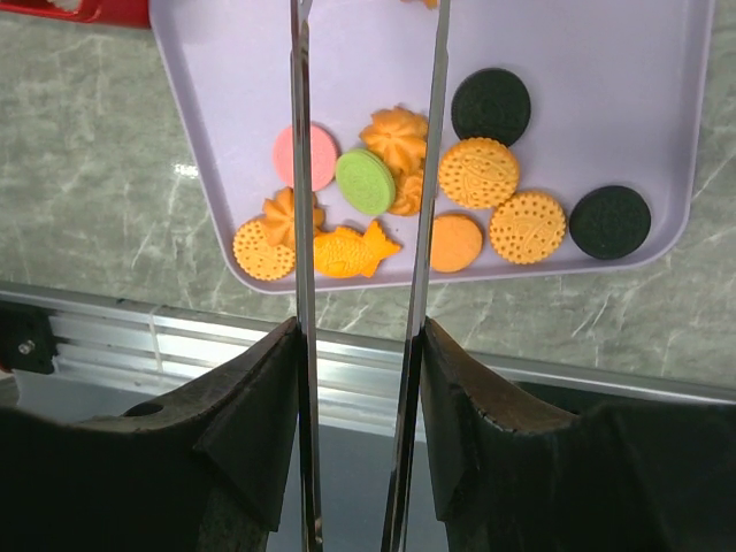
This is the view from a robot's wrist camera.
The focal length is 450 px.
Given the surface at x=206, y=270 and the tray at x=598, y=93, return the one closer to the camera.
the tray at x=598, y=93
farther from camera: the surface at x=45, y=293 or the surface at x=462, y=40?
the surface at x=45, y=293
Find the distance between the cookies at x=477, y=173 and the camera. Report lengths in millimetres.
270 millimeters
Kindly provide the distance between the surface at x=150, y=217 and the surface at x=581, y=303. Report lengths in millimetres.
327 millimeters
